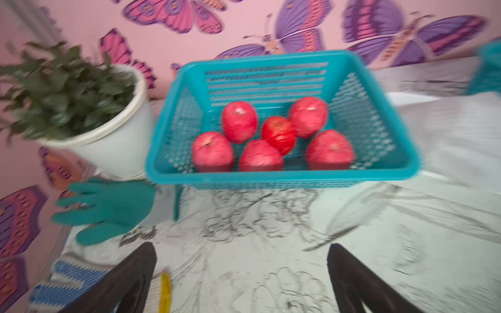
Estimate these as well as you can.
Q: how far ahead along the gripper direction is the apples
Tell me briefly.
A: Approx. 22.2 cm.
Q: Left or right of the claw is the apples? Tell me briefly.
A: Easy: right.
